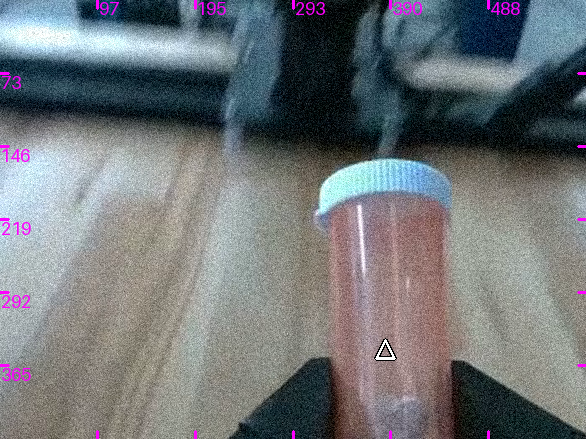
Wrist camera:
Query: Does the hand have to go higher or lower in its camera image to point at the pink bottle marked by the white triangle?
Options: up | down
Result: up
